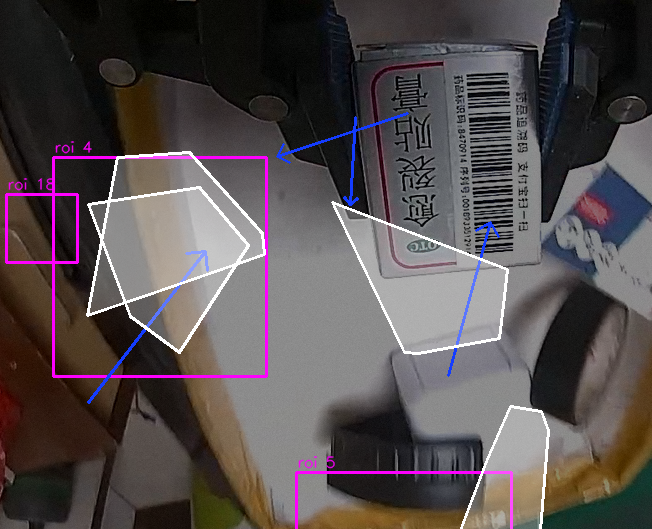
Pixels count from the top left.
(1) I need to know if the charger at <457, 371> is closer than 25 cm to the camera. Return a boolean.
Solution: True
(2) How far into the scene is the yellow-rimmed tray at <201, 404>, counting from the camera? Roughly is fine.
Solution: 16 cm
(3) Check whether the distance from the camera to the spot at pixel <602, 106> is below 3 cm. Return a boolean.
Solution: False
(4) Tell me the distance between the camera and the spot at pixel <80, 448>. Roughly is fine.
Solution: 87 cm
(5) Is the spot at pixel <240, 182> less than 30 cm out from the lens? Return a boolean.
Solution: True
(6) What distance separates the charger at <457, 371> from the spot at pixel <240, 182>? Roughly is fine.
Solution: 11 cm
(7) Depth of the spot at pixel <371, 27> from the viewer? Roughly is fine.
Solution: 14 cm
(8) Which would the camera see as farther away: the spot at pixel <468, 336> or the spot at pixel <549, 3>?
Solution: The spot at pixel <468, 336>
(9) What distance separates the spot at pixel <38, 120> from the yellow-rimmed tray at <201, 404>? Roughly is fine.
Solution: 11 cm
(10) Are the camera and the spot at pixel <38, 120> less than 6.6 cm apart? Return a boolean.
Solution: False
